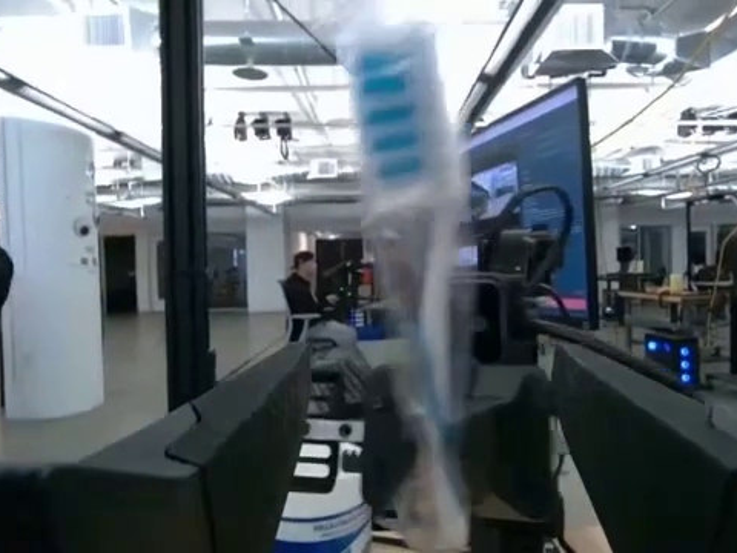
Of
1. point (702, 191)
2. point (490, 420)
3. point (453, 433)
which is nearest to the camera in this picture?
point (453, 433)

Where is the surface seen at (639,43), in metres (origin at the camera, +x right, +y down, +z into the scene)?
(1.983, -1.699, 3.550)

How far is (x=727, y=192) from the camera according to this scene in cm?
501.0

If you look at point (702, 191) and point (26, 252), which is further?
point (702, 191)

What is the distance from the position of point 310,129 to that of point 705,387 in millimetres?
4437

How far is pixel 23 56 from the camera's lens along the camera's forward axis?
3.512 meters

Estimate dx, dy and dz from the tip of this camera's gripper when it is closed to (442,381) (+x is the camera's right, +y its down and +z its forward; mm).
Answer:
(6, 9, 24)

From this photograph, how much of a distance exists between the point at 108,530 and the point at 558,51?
3984mm

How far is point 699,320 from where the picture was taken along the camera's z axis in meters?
4.683

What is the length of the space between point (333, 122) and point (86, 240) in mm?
2566

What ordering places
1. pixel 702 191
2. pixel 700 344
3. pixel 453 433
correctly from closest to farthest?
pixel 453 433
pixel 700 344
pixel 702 191

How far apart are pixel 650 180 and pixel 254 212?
13.777 feet

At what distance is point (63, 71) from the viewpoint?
3592 mm

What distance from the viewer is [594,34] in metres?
3.377

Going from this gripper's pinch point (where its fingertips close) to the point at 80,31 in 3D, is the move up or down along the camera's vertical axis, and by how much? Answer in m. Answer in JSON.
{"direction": "up", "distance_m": 1.711}

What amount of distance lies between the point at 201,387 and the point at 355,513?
0.214 m

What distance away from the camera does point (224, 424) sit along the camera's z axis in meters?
0.069

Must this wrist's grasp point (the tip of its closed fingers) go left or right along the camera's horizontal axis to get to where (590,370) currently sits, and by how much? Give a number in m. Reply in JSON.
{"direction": "right", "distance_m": 0.026}

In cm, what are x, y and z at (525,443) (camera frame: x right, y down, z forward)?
(6.6, 6.9, 20.5)

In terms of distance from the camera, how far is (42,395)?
149.81 inches

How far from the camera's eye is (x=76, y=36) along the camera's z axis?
3488 mm

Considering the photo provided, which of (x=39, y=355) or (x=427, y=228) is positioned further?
(x=39, y=355)

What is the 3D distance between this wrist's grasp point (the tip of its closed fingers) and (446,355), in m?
0.022

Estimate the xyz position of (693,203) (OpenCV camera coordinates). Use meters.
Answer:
(3.434, -0.769, 5.111)

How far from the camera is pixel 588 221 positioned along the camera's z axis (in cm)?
81.8

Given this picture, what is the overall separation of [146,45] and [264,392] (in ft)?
13.225

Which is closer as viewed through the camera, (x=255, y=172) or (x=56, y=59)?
(x=56, y=59)
